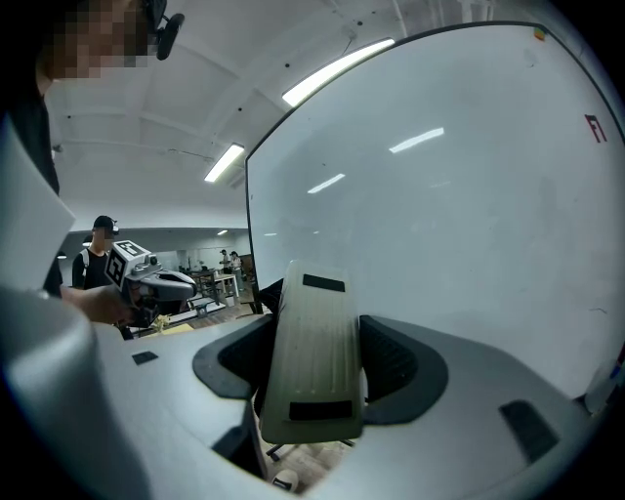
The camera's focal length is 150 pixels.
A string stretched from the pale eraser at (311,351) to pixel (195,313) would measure 4.683 m.
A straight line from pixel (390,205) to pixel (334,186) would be 0.134 m long.
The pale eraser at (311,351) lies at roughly 0.075 m from the camera.
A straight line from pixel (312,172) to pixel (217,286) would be 5.229 m long.
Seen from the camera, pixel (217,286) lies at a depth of 4.229 m.
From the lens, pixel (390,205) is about 0.246 m away.
